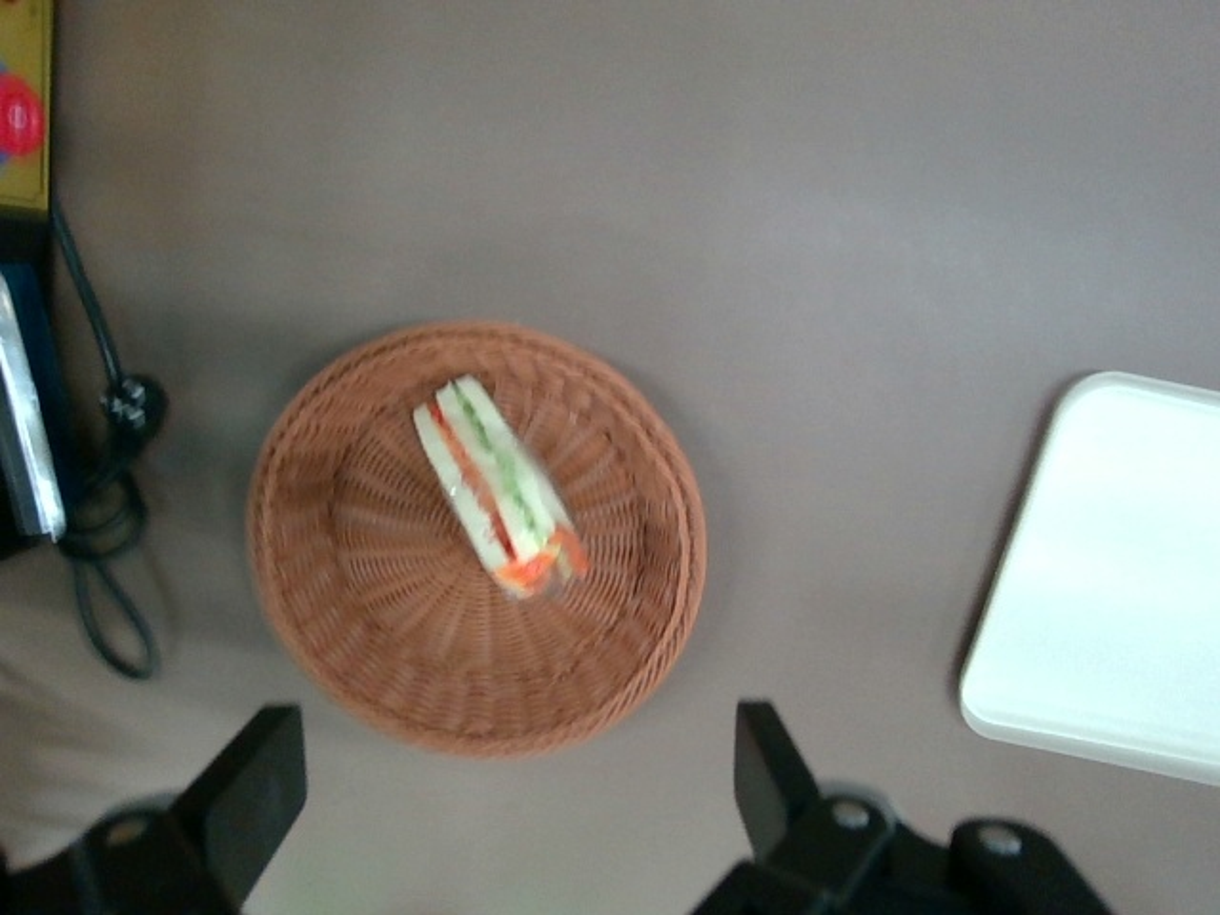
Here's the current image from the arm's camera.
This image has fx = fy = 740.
Is the width of the basket at <344, 630> over 20 centimeters? -> Yes
Up or down: where is the basket at <344, 630> in the image relative to the sandwich? -> Down
